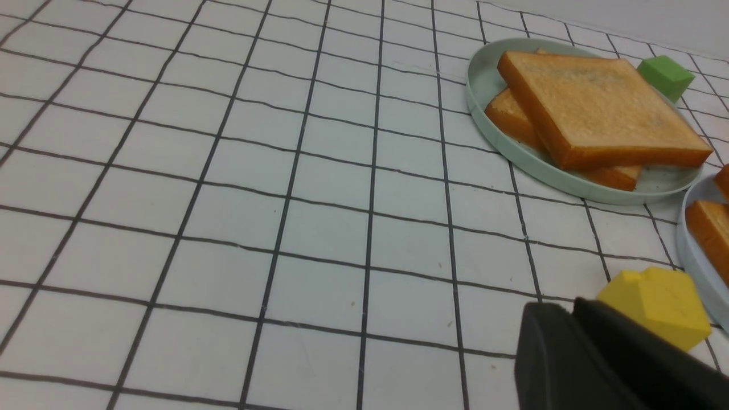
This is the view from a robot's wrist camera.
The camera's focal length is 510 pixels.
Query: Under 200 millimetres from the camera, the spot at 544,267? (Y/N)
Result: N
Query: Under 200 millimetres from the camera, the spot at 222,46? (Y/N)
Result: N
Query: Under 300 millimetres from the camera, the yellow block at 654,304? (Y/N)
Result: Y
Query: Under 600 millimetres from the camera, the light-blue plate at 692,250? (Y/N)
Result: Y
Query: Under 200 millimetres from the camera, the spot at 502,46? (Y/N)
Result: N
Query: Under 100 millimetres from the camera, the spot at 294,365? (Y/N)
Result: N
